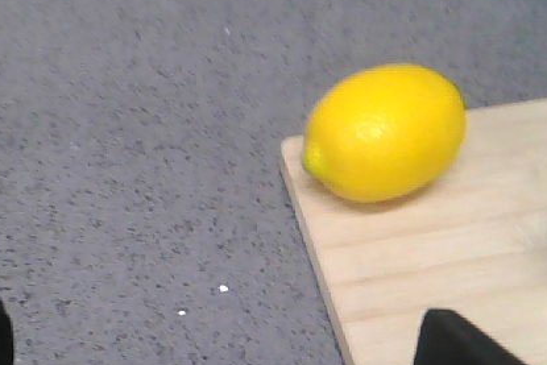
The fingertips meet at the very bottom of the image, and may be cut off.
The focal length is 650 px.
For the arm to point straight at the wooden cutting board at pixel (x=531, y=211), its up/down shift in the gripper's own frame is 6.8 centimeters down.
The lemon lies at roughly 29.7 centimeters from the camera.
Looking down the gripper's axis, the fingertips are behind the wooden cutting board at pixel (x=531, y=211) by 20.5 centimeters.
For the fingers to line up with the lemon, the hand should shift 7.9 centimeters right.
